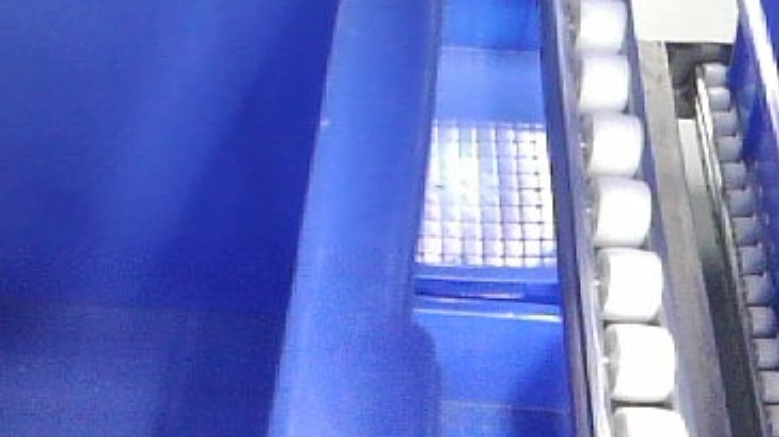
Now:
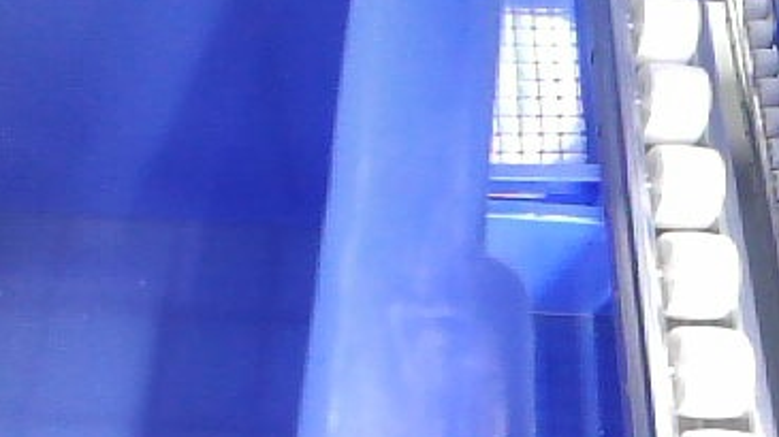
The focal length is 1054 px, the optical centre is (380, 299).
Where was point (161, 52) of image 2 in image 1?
[167, 166]
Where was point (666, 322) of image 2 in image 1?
[612, 404]
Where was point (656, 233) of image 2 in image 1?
[603, 324]
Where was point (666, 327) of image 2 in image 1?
[612, 407]
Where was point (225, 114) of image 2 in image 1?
[220, 217]
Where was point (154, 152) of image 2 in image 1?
[159, 250]
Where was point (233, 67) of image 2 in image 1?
[228, 179]
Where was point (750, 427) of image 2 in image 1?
out of view
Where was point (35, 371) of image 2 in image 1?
out of view
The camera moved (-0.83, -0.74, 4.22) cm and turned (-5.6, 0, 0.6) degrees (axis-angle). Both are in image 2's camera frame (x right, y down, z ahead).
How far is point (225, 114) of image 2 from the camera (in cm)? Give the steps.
Same point in image 1: (220, 217)
Lens distortion: small
With the camera's turn undone = (220, 217) rotated by (5.6, 0, -0.6) degrees = (217, 114)
Parallax in x = 217 - 225 = -8 px, too small to triangulate
Depth ≈ 26.5 cm
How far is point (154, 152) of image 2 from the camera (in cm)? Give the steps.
Same point in image 1: (159, 250)
Lens distortion: small
With the camera's turn undone = (159, 250) rotated by (5.6, 0, -0.6) degrees = (156, 148)
Parallax in y = 148 - 152 = -4 px, too small to triangulate
Depth ≈ 28.3 cm
